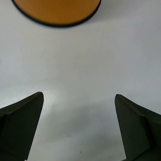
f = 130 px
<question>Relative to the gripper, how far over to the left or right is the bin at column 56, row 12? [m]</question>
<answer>Left 0.06 m</answer>
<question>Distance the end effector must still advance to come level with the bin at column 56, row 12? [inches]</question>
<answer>9 in</answer>
